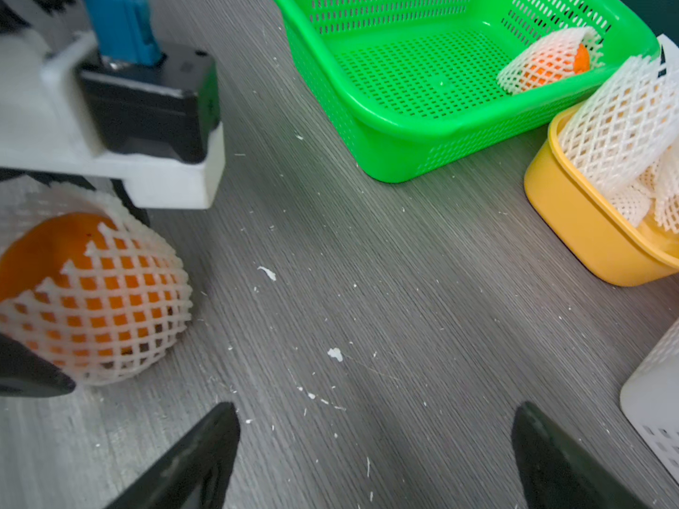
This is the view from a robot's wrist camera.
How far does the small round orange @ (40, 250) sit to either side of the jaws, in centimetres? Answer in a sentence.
The side offset from the fingertips to the small round orange @ (40, 250) works out to 15.7 cm left.

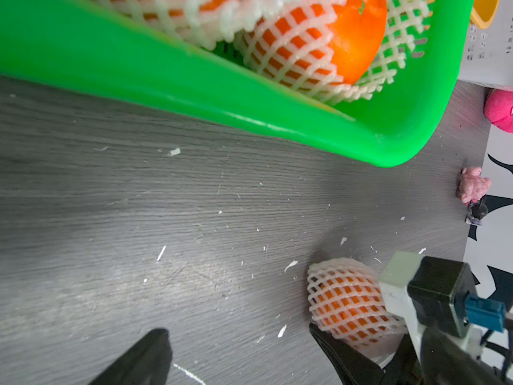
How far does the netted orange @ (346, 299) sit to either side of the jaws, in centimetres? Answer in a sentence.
The side offset from the fingertips to the netted orange @ (346, 299) works out to 5.0 cm right.

